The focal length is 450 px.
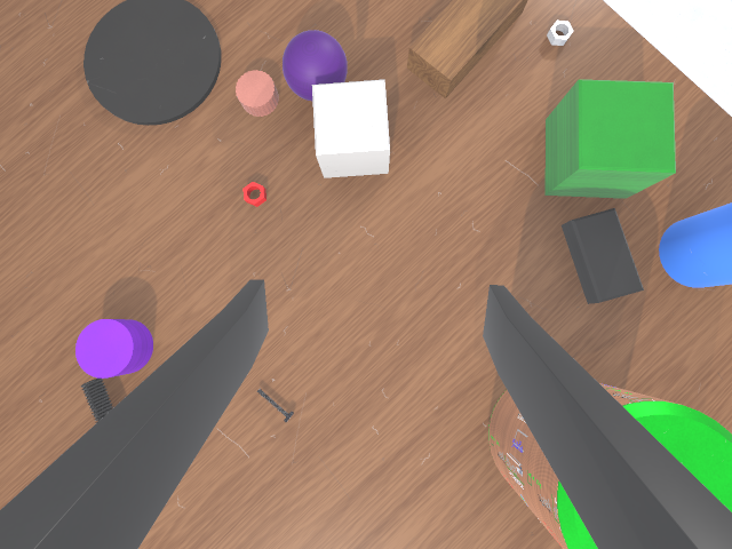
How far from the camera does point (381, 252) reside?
280mm

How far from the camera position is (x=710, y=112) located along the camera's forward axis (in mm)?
285

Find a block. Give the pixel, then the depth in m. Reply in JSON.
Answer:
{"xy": [351, 128], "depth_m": 0.247}

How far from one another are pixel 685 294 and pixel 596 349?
2.56 inches

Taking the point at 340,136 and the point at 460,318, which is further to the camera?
the point at 460,318

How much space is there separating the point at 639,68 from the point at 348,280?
23.4cm

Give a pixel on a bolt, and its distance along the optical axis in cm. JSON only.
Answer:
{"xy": [276, 405], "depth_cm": 26.7}

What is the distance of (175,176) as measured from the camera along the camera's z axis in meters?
0.290

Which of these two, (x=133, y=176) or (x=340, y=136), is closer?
(x=340, y=136)

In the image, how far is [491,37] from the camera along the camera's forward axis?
27.4 cm

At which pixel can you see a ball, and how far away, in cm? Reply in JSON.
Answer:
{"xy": [312, 62], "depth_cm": 25.6}

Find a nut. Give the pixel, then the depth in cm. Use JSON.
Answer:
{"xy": [251, 189], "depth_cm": 28.4}

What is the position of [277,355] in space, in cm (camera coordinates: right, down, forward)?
(-5.5, 5.0, 27.5)

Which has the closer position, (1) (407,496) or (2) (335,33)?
(1) (407,496)

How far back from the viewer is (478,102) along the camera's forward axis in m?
0.290

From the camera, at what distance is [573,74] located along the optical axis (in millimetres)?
290

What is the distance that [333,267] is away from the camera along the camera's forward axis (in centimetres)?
28.0

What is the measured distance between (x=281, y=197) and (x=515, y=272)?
155 mm

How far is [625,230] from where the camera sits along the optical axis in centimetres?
27.8

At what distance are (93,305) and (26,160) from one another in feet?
0.356

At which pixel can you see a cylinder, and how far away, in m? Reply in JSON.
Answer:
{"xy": [113, 348], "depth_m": 0.255}

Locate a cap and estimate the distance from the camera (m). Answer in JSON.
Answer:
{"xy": [257, 93], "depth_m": 0.281}

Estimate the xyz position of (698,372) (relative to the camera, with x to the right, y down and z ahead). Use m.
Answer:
(0.199, 0.059, 0.267)
